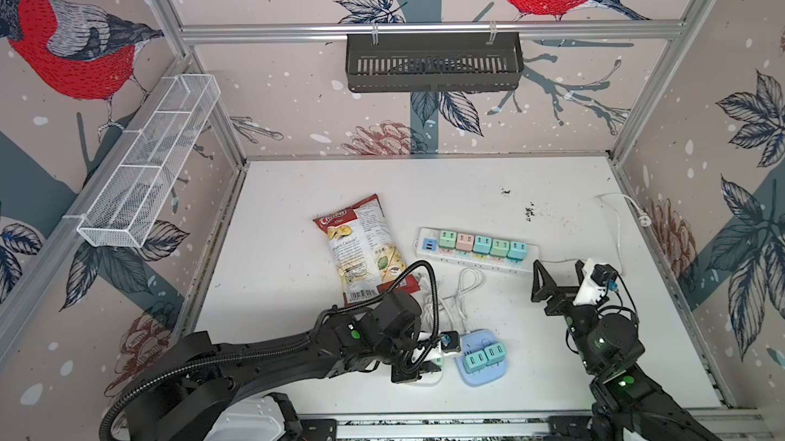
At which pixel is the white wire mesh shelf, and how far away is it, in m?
(123, 212), 0.715 m
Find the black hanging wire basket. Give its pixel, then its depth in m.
(376, 62), 0.956 m
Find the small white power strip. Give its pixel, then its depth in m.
(458, 190), 1.127 m
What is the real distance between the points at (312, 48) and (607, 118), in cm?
86.5
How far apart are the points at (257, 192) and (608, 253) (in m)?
0.984
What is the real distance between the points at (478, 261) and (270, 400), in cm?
53.7
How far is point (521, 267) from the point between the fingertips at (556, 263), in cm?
15.6
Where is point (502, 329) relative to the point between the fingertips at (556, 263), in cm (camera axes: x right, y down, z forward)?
-9.0, 16.3, 8.3
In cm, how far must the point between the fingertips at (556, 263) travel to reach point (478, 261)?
21.0
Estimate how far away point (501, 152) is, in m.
1.262
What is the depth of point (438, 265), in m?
0.984
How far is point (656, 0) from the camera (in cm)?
90.4
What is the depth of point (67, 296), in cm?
66.6
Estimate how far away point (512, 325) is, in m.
0.895
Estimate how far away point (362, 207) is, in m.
1.041
